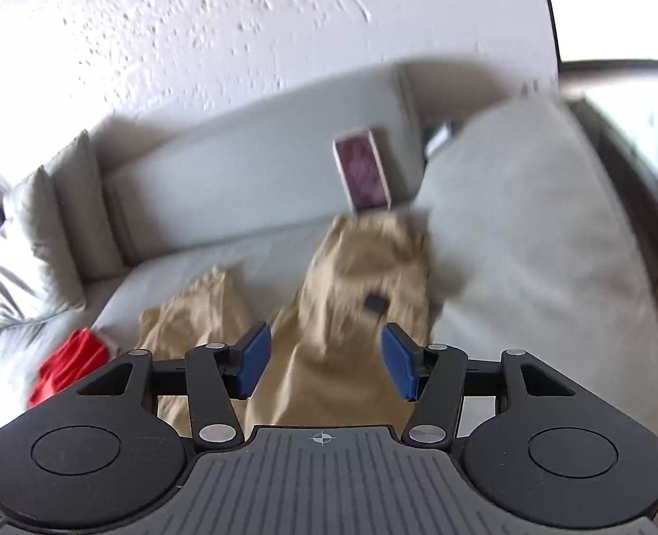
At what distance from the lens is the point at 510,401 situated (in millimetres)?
66

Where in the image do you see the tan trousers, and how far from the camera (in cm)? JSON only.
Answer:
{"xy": [357, 283], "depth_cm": 49.1}

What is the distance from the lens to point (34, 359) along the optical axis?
79.8 centimetres

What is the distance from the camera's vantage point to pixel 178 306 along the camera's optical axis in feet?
2.309

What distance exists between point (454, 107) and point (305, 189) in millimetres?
386

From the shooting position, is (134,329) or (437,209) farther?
(134,329)

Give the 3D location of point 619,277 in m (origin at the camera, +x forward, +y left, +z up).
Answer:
(0.305, -0.333, -0.015)

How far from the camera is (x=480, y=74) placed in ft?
2.083

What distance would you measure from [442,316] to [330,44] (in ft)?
1.986

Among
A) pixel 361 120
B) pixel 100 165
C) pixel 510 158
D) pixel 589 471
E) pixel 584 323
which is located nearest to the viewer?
pixel 589 471

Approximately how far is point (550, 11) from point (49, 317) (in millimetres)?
1671

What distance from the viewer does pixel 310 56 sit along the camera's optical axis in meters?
0.685

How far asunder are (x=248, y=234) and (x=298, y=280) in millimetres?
269

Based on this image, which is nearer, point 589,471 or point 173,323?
point 589,471

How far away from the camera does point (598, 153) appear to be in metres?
0.594

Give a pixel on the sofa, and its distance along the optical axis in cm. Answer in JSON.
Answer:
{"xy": [243, 160], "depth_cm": 76.5}

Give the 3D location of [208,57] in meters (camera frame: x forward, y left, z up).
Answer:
(0.712, 0.293, 0.505)

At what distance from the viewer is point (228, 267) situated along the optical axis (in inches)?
29.38

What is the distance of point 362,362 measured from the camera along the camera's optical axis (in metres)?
0.439
